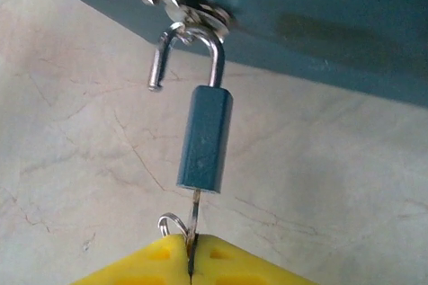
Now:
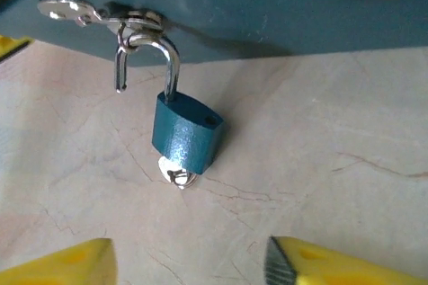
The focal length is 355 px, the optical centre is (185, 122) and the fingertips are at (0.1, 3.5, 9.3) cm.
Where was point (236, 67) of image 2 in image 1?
[287, 88]
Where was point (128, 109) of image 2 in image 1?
[140, 107]
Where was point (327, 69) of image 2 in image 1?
[400, 112]
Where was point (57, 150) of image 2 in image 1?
[37, 135]
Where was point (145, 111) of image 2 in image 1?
[162, 114]
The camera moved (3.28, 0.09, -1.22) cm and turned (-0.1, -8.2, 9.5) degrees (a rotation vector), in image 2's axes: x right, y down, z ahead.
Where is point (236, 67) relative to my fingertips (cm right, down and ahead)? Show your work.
In image 1: (287, 88)
Lens distortion: small
Corrected for the turn = (287, 88) rotated by (0.1, 8.2, -9.5) degrees = (337, 64)
Shift in x = 337 - 236 = 101 px
Pixels from centre = 337 - 185 = 152 px
Depth = (focal length * move right - pixels from centre * move ahead) / shift = (355 * 3.28 - 152 * (-1.22)) / 101 = (1164.4 - (-185.44)) / 101 = 1349.84 / 101 = 13.4 cm
Right of the camera = (x - centre x) * depth / focal length = (236 - 185) * 13.4 / 355 = 1.9 cm
Down from the camera = (y - centre y) * depth / focal length = (67 - 122) * 13.4 / 355 = -2.1 cm
Offset = (right, down, depth) - fingertips = (1.9, -2.1, 13.4) - (0.1, 3.5, 9.3) = (1.8, -5.6, 4.1) cm
Is that point where the fingertips would close? no
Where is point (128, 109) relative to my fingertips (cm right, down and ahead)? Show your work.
In image 1: (140, 107)
Lens distortion: small
Corrected for the turn = (140, 107) rotated by (0.1, 8.2, -9.5) degrees = (189, 110)
Shift in x = 189 - 128 = 61 px
Pixels from centre = 189 - 185 = 4 px
Depth = (focal length * move right - pixels from centre * move ahead) / shift = (355 * 3.28 - 4 * (-1.22)) / 61 = (1164.4 - (-4.88)) / 61 = 1169.28 / 61 = 19.2 cm
Right of the camera = (x - centre x) * depth / focal length = (128 - 185) * 19.2 / 355 = -3.1 cm
Down from the camera = (y - centre y) * depth / focal length = (109 - 122) * 19.2 / 355 = -0.7 cm
Offset = (right, down, depth) - fingertips = (-3.1, -0.7, 19.2) - (0.1, 3.5, 9.3) = (-3.2, -4.2, 9.9) cm
Is that point where the fingertips would close? no
